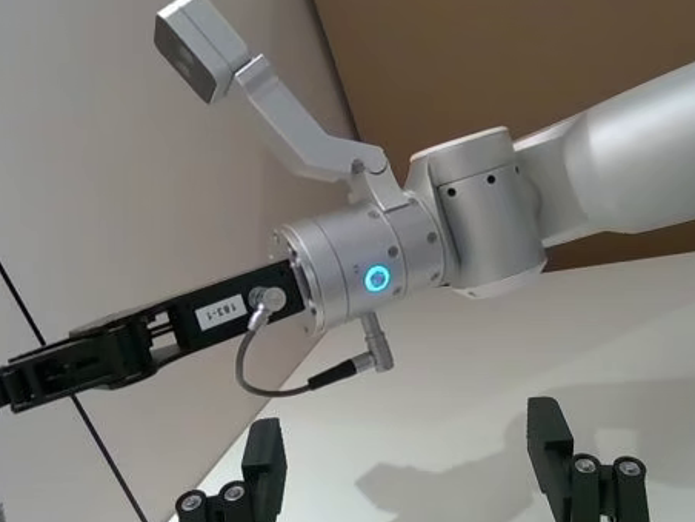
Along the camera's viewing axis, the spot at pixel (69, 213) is 51.1 cm out.
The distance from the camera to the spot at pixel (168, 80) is 61.6 cm.
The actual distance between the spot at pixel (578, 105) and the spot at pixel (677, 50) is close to 12.6 cm.
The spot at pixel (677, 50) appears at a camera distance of 66.4 cm.
